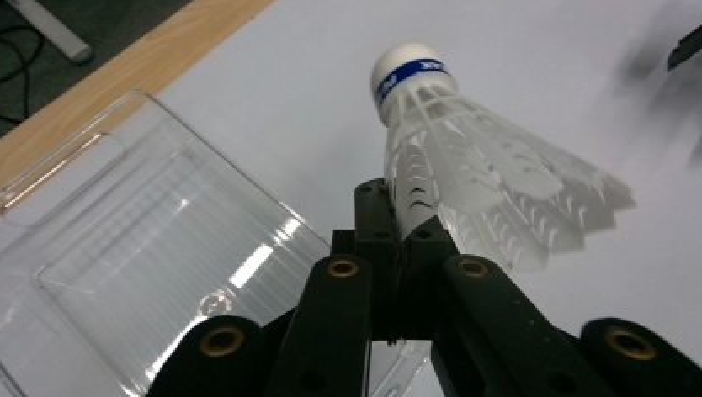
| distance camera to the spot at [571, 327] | 10.3 inches |
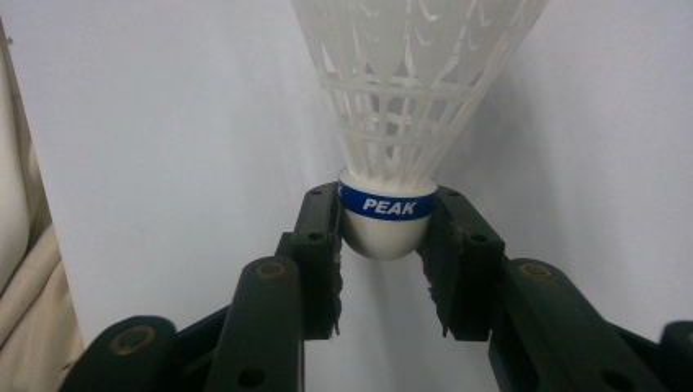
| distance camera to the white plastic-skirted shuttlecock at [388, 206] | 2.8 inches |
